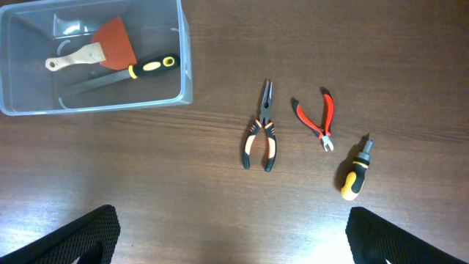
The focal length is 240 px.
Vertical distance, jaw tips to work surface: 0.359 m.
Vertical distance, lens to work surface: 0.455 m.
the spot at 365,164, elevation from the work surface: 0.021 m.
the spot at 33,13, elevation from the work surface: 0.079 m.
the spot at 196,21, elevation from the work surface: 0.000 m.
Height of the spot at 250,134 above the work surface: 0.015 m.
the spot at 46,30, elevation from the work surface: 0.029 m.
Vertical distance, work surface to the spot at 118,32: 0.042 m.
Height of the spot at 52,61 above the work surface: 0.029 m.
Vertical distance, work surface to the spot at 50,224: 0.000 m.
